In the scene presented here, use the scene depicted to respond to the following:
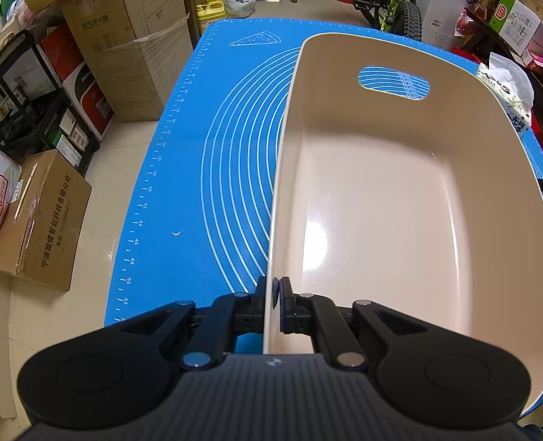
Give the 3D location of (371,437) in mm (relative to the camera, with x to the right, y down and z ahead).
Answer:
(18, 40, 33)

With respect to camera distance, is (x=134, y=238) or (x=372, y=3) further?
(x=372, y=3)

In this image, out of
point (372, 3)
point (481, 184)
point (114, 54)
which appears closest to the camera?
point (481, 184)

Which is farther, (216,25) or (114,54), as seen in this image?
(114,54)

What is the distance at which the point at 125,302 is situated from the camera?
208 mm

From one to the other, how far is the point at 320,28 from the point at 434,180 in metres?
0.363

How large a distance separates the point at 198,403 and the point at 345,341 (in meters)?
0.043

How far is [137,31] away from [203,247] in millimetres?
747

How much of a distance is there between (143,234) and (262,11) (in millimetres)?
1752

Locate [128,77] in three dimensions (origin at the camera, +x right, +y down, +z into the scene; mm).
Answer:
(-491, -487, 703)

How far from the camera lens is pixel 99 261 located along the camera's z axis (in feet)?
2.226

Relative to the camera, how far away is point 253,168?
0.864ft

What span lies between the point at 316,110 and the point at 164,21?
0.809 m

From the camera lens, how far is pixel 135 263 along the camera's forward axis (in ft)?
0.731

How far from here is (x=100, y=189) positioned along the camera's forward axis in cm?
78.7

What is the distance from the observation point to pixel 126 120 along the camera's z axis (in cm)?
90.8

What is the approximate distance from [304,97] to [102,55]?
2.655ft

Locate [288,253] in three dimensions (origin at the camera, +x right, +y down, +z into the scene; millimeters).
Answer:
(14, 28, 221)

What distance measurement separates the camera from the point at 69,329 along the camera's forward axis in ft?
1.925

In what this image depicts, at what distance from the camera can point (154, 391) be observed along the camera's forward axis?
44 mm

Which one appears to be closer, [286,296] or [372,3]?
[286,296]

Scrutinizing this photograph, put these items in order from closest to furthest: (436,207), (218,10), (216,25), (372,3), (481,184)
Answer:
(481,184)
(436,207)
(216,25)
(372,3)
(218,10)

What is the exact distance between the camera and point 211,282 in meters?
0.217
